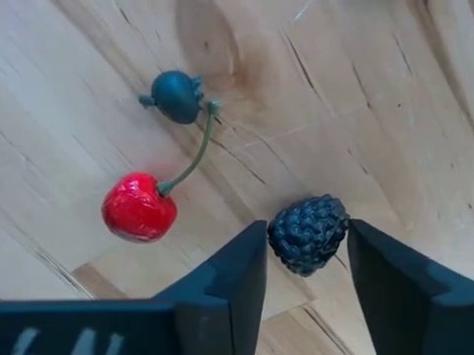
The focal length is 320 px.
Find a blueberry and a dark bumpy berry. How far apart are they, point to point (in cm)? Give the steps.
Blueberry: at (178, 94), depth: about 8.9 cm
Dark bumpy berry: at (307, 237), depth: about 9.9 cm
Gap across the image: about 5.5 cm
Depth gap = 9.9 - 8.9 = 1.0 cm
Total distance = sqrt(gap across the image^2 + depth gap^2) = sqrt(5.5^2 + 1.0^2) = 5.6 cm
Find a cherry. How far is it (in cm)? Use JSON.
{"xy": [139, 208], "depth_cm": 10.0}
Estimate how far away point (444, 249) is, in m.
0.118
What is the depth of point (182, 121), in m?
0.096
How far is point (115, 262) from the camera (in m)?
0.133
